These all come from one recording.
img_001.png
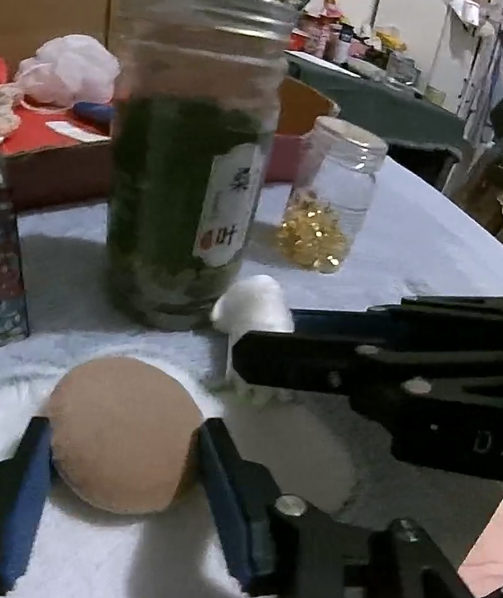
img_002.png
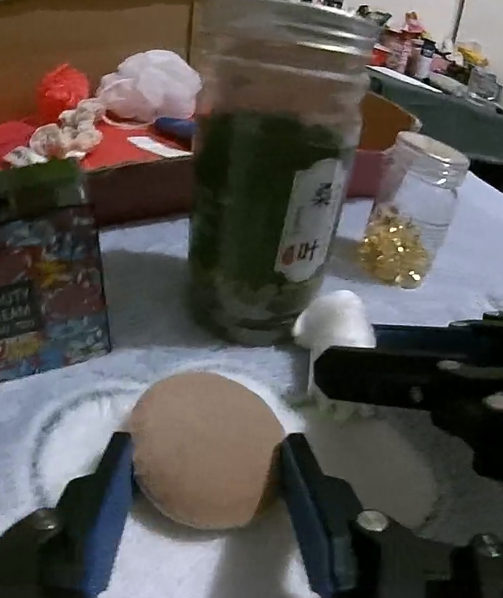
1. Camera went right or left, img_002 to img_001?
right
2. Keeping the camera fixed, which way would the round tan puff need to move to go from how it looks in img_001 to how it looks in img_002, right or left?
right
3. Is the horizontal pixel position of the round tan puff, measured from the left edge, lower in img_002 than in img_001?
no
